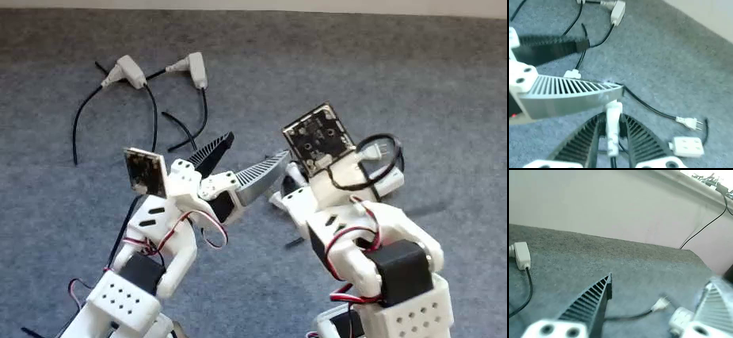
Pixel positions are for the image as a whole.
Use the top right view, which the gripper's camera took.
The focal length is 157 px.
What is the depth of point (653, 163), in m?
0.073
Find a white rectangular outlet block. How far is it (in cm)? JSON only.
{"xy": [685, 146], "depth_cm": 27.2}
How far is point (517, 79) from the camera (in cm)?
9.9
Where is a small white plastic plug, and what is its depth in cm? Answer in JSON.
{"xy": [612, 131], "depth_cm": 11.4}
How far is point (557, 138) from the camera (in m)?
0.260
